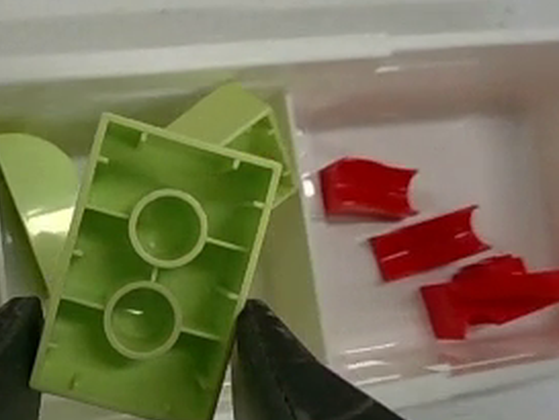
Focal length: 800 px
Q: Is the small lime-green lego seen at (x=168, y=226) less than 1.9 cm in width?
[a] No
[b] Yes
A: [a] No
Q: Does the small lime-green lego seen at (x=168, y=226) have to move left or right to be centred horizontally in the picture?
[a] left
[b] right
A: [b] right
